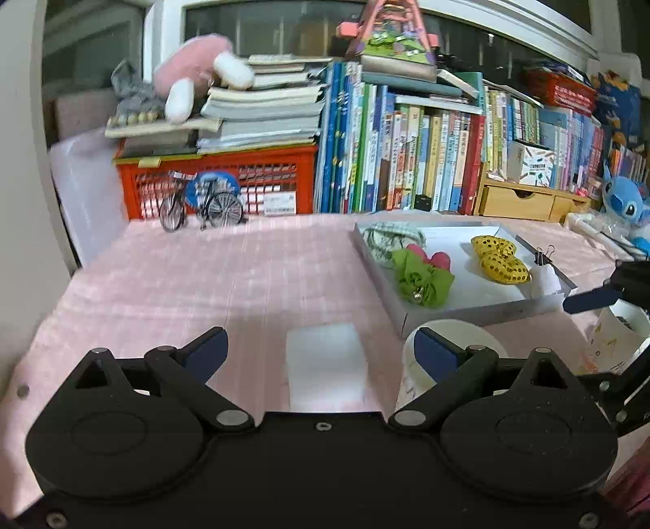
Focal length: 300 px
estimated 3D distance, the spot at pixel [488, 46] to the spot at pixel [204, 151] (centimetres)	88.2
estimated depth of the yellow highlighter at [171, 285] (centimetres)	Not in frame.
can see the green scrunchie	YES.
